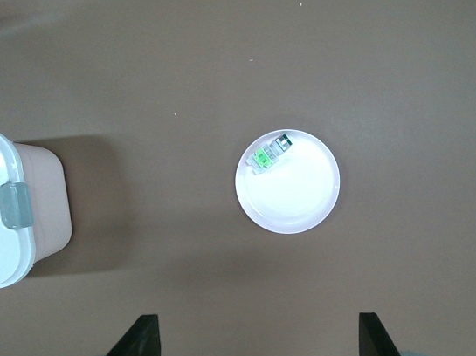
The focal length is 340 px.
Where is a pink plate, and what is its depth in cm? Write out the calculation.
Pixel: (297, 203)
Edge pixels: (235, 181), (340, 181)
Apparent span = 340 − 235 = 105 px
True span ≈ 18.6 cm
Depth = focal length × true span / apparent span = 340 × 18.6 / 105 = 60.2 cm
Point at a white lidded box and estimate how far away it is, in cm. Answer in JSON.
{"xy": [17, 246], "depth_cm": 48.2}
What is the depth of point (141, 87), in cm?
61.0
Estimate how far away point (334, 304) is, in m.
0.633
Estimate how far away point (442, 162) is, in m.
0.601
